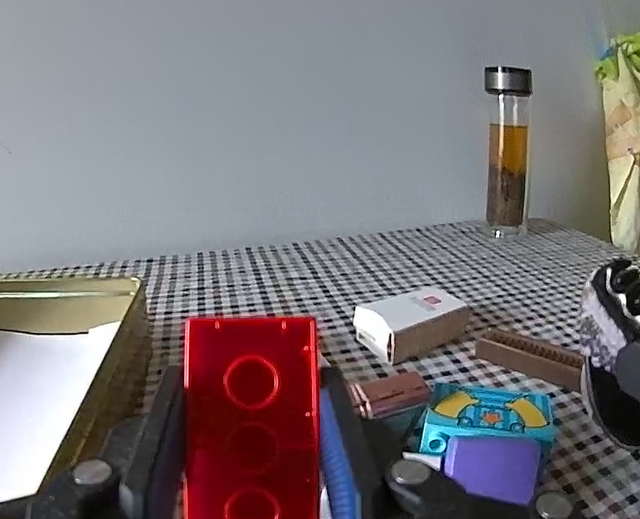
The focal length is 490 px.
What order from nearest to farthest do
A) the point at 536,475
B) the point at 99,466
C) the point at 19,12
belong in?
the point at 99,466, the point at 536,475, the point at 19,12

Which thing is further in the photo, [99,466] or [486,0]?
[486,0]

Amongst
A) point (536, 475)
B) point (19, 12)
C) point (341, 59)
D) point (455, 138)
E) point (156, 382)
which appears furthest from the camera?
point (455, 138)

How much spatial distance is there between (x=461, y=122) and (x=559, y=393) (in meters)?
0.421

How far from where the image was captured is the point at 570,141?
2.181ft

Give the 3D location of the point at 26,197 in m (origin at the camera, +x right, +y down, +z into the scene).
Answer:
(-0.321, -0.070, 0.462)

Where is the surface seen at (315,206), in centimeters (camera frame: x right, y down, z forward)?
(-0.5, -6.2, 57.0)

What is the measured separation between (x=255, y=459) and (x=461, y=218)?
0.586 m

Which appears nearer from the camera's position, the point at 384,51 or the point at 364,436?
the point at 364,436

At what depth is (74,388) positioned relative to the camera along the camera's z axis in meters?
0.260

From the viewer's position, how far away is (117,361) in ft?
0.760

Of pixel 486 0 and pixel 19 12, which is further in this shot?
pixel 486 0

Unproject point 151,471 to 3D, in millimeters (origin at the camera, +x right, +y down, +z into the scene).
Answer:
(-28, 37, 75)

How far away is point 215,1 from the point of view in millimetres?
464

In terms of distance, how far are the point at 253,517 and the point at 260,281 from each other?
356mm

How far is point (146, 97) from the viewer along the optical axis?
0.474 meters

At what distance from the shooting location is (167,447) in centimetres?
8.5

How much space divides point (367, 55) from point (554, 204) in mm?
371

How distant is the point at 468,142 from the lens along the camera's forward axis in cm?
61.1

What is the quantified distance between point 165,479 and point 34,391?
0.226 meters

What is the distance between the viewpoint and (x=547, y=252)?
1.749 feet

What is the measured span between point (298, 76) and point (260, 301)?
0.268 meters

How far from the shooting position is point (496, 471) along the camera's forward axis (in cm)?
16.9
